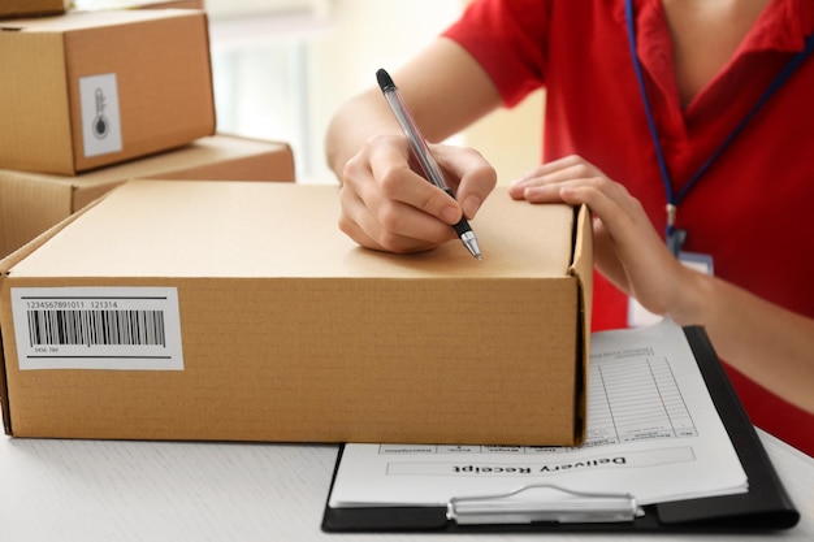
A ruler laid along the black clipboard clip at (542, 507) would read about 97 mm.
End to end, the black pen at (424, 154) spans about 127 mm.
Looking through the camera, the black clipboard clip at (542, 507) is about 754 mm away.
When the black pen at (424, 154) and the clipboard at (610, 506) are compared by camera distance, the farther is the black pen.
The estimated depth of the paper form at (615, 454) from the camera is 801 mm.
